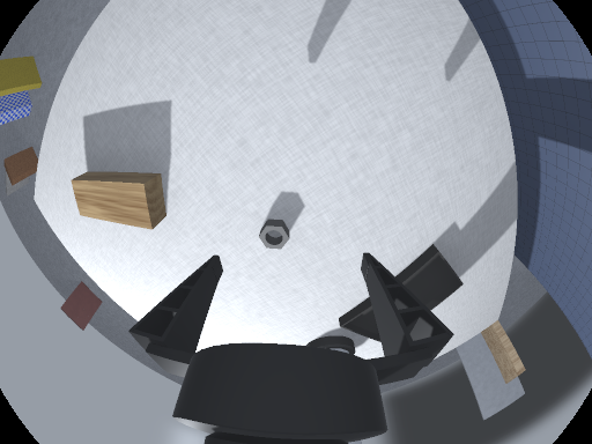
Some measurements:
- the tray @ (421, 285) depth from viewpoint: 10 inches
- the nut @ (271, 239) depth from viewpoint: 8 inches
- the block @ (120, 198) depth from viewpoint: 6 inches
- the point at (441, 187) depth from viewpoint: 7 inches
- the point at (214, 104) depth from viewpoint: 6 inches
- the point at (110, 301) depth from viewpoint: 64 inches
- the point at (327, 28) depth: 5 inches
